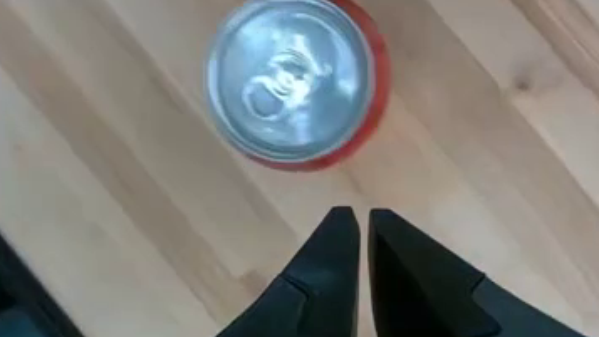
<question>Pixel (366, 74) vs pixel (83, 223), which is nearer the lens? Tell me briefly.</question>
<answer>Between pixel (83, 223) and pixel (366, 74), the nearer to the camera turns out to be pixel (366, 74).</answer>
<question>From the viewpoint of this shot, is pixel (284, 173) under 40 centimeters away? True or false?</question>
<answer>True.</answer>
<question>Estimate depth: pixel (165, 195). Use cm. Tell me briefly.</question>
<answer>The camera is separated from pixel (165, 195) by 31.4 centimeters.</answer>
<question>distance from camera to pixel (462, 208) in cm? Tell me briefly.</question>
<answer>The distance from the camera to pixel (462, 208) is 28.7 centimeters.</answer>
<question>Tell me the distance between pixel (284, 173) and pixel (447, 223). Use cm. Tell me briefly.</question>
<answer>Going straight from pixel (284, 173) to pixel (447, 223) covers 9.2 centimeters.</answer>
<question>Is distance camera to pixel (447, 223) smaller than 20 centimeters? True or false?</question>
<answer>False.</answer>
